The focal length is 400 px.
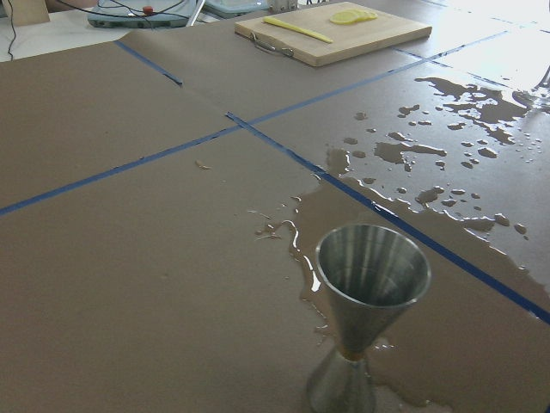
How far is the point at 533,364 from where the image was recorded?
26.3cm

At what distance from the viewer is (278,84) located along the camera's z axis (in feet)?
1.961

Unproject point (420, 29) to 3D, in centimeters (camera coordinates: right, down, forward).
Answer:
(28.8, -35.5, 79.2)

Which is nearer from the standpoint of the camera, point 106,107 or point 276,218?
point 276,218

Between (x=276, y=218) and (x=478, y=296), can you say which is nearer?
(x=478, y=296)

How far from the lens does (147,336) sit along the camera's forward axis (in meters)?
0.271

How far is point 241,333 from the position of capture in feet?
0.901

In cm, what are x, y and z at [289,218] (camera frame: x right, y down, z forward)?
(1.3, 0.8, 36.7)

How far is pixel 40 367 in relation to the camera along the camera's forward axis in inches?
9.93

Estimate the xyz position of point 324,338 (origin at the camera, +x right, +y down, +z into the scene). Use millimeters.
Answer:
(33, 89, 273)

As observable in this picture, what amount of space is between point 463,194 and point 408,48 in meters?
0.447

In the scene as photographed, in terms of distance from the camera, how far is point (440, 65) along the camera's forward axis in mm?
681

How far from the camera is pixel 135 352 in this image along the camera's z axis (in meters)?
0.262

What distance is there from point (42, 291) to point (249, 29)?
24.41 inches

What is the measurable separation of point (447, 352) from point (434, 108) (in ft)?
1.254

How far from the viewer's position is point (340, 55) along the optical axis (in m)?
0.679

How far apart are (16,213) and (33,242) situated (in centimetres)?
4.6

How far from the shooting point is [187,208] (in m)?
0.374

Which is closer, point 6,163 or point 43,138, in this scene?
point 6,163

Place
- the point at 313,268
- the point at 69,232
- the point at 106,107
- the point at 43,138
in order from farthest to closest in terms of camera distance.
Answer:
the point at 106,107 → the point at 43,138 → the point at 69,232 → the point at 313,268

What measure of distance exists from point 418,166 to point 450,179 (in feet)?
0.118

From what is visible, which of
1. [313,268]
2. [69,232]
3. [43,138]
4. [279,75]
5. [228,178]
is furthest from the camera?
[279,75]

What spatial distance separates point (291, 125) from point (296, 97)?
8.2 cm
